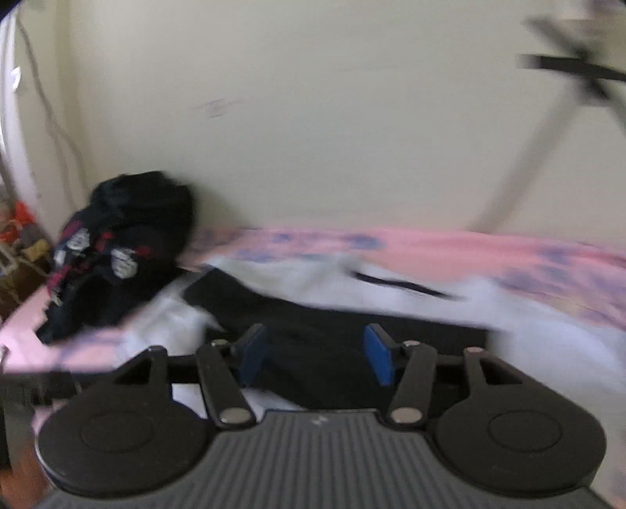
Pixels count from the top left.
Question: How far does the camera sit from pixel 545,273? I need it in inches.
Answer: Depth: 10.9 in.

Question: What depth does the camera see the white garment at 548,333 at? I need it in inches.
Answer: About 8.1 in.

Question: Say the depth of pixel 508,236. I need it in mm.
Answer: Roughly 311 mm.

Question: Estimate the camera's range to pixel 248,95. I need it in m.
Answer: I'd estimate 0.327 m.

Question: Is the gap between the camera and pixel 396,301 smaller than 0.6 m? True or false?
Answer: true

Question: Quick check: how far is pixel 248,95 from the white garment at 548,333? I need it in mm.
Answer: Approximately 438 mm.

